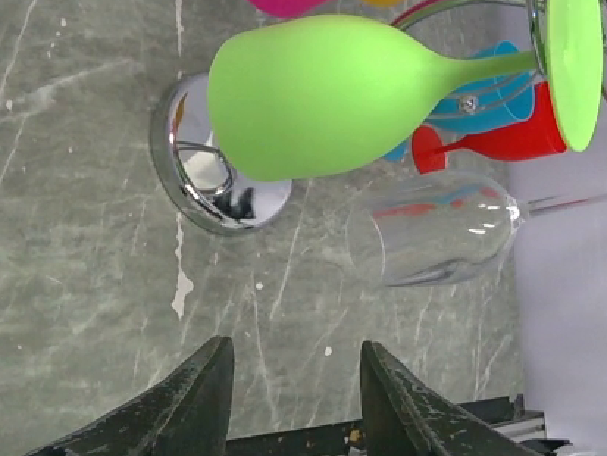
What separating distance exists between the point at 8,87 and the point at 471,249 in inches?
12.88

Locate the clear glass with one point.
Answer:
[435, 227]

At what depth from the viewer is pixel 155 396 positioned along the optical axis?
0.100 metres

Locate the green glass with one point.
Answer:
[332, 90]

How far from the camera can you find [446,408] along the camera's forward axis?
3.86 inches

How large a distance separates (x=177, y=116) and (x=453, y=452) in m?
0.430

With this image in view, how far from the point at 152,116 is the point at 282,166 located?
22.6cm

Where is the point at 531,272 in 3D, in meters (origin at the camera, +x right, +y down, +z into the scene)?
(0.363, 0.072, 0.910)

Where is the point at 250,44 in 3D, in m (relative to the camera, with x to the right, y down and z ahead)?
(-0.025, -0.088, 0.285)

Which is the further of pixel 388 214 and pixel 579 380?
pixel 579 380

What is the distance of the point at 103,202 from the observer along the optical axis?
43.5cm

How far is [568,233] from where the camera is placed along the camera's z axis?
877 mm

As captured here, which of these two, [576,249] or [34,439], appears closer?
[34,439]

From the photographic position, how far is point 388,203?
14.23 inches

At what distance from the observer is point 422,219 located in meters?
0.342

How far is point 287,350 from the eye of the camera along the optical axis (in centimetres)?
53.3

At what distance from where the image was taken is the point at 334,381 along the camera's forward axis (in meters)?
0.570

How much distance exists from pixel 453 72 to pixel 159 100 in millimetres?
300

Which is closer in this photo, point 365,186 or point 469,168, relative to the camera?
point 365,186
